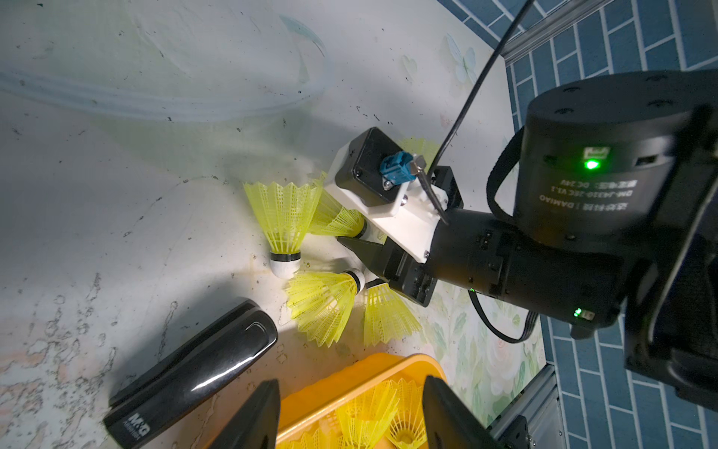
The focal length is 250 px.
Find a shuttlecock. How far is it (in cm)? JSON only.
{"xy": [282, 206], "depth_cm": 20.7}
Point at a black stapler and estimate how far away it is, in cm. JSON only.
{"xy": [195, 371], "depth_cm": 15.8}
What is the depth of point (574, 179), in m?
0.093
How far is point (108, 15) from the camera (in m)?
0.179
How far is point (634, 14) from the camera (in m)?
0.456
